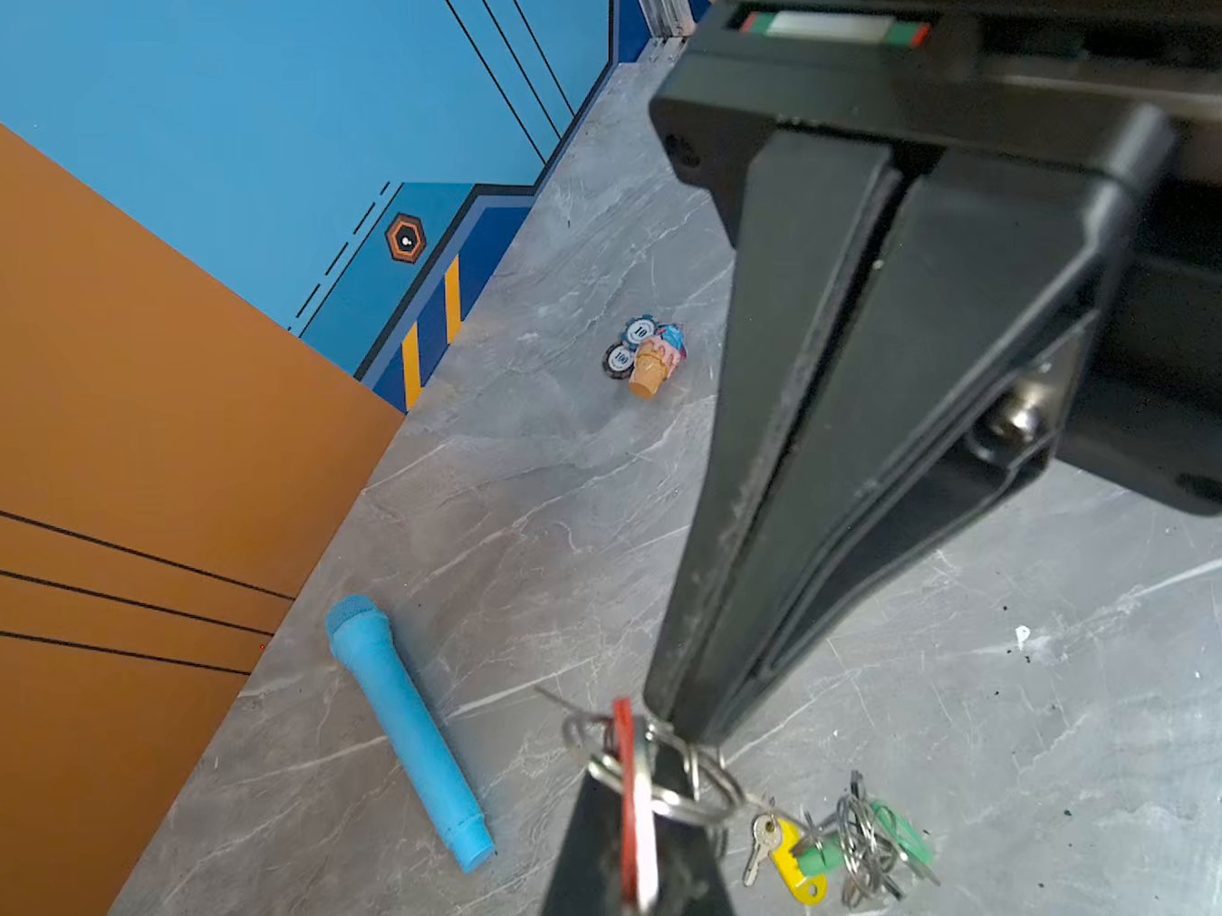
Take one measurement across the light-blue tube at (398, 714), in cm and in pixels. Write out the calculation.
Actual size ≈ 22.8 cm
Edge pixels: (343, 600), (473, 869)
Size in the image = √((473 - 343)² + (869 - 600)²) = 299 px
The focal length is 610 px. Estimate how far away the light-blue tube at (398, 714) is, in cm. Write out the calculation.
Depth = focal length × actual size / size in the image = 610 × 22.8 / 299 = 46.5 cm
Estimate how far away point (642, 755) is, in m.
0.084
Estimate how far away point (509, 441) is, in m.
0.592
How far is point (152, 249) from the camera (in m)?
0.445
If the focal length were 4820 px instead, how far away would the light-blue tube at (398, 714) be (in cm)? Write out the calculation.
Depth = focal length × actual size / size in the image = 4820 × 22.8 / 299 = 367.5 cm
